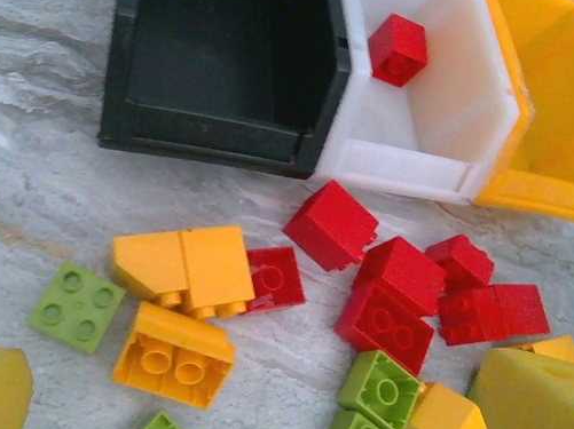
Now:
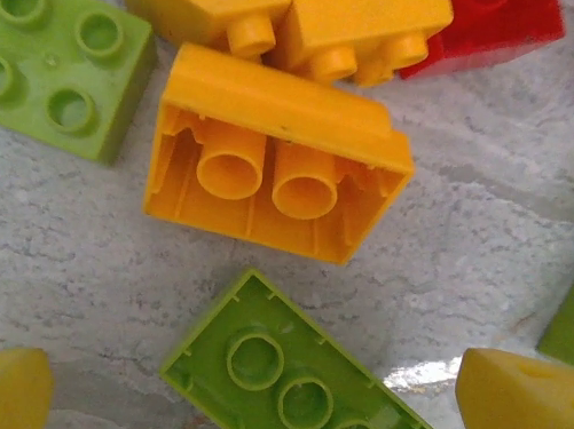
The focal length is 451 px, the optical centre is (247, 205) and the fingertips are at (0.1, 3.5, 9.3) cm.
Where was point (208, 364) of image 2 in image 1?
out of view
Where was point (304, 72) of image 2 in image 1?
[192, 315]
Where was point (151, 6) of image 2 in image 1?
[127, 284]
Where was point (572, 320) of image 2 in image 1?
out of view
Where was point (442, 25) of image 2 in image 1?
[250, 300]
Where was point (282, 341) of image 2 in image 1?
out of view
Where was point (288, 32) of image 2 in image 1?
[186, 298]
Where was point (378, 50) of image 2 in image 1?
[225, 307]
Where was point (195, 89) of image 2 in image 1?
[147, 325]
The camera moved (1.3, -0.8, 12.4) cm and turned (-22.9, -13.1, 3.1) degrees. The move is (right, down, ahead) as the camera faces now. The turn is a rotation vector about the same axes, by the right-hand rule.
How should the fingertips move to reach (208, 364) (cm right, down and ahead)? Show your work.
Match in image 1: out of view, so can't triangulate
Depth ≈ 10.7 cm
Right of the camera = (x − centre x) × depth / focal length = (208 − 247) × 10.7 / 451 = -0.9 cm
Down from the camera = (y − centre y) × depth / focal length = (364 − 205) × 10.7 / 451 = 3.8 cm
Offset = (right, down, depth) − fingertips = (-0.9, 3.8, 10.7) − (0.1, 3.5, 9.3) = (-1.0, 0.3, 1.4) cm
Between the fingers? maybe
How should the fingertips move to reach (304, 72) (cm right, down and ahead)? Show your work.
Match in image 1: (192, 315)
Lens distortion: small
With the camera's turn undone = (192, 315) rotated by (22.9, 13.1, -3.1) degrees = (298, 131)
Disparity in y = 131 − 72 = 59 px
Pixels from centre = 131 − 205 = -74 px
Depth = (focal length × move down − pixels from centre × move ahead) / disparity = (451 × (-0.8) − (-74) × 12.4) / 59 = (-360.8 − (-917.6)) / 59 = 556.8 / 59 = 9.4 cm
Right of the camera = (x − centre x) × depth / focal length = (304 − 247) × 9.4 / 451 = 1.2 cm
Down from the camera = (y − centre y) × depth / focal length = (72 − 205) × 9.4 / 451 = -2.8 cm
Offset = (right, down, depth) − fingertips = (1.2, -2.8, 9.4) − (0.1, 3.5, 9.3) = (1.1, -6.3, 0.1) cm
Between the fingers? no
